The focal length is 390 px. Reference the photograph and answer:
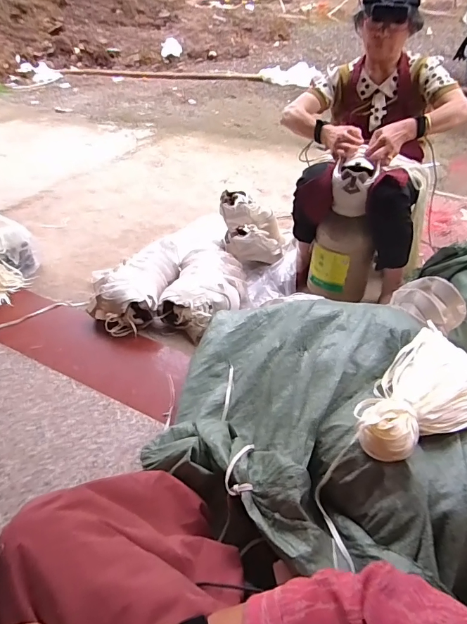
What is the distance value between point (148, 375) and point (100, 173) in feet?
5.253

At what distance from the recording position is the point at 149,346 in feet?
3.849

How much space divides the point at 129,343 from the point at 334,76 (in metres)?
1.137

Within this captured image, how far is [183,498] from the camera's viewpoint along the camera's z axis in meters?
0.684

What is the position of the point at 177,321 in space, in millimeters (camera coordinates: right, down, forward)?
(-171, 29, 1196)

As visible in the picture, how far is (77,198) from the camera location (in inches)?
79.63

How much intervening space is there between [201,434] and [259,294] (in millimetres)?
670

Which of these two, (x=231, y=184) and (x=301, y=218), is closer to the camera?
(x=301, y=218)

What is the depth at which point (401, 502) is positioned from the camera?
607mm

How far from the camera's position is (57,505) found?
428mm

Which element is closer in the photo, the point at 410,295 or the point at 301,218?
the point at 410,295

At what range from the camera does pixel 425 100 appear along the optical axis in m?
1.251

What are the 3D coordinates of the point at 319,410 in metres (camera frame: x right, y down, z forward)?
(0.156, 0.179, 0.707)

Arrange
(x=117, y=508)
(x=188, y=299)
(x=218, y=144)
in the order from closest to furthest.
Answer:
(x=117, y=508)
(x=188, y=299)
(x=218, y=144)

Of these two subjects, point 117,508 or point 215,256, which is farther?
point 215,256

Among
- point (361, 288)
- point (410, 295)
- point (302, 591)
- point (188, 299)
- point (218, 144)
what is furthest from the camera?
point (218, 144)

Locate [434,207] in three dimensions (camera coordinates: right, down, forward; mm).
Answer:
(1060, -551, 2060)

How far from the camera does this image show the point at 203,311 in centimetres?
118.1

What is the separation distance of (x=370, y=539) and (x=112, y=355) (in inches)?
32.10

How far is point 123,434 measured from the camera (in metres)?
0.969

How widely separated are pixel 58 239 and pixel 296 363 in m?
1.317

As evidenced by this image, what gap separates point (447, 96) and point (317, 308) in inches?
33.84

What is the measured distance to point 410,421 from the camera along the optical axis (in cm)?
63.3
